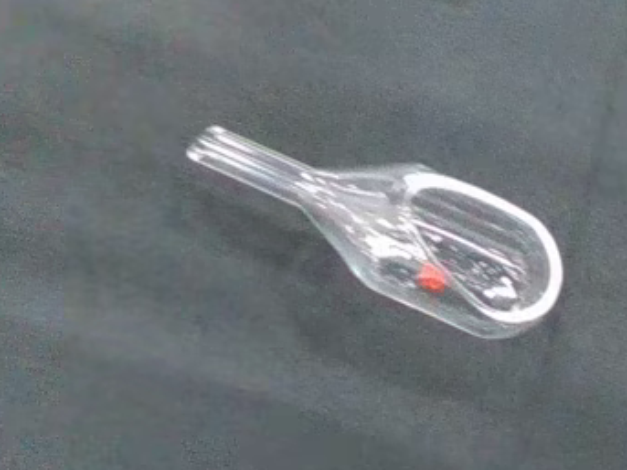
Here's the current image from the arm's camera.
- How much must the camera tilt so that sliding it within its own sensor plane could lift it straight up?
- 56°.
